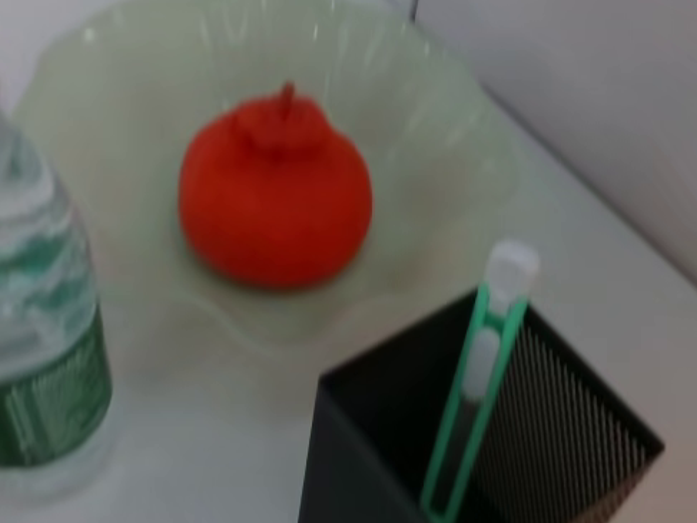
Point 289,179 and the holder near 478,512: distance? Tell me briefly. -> Straight-line distance, point 289,179 to the holder near 478,512: 15.5 centimetres.
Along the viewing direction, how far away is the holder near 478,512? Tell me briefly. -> In camera coordinates, the holder near 478,512 has a depth of 32.8 centimetres.
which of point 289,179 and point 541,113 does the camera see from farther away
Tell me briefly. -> When point 289,179 and point 541,113 are compared by camera distance, the farther is point 541,113.
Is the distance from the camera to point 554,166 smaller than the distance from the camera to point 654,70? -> Nope.
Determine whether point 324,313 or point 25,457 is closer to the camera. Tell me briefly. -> From the camera's viewpoint, the closer of point 324,313 and point 25,457 is point 25,457.
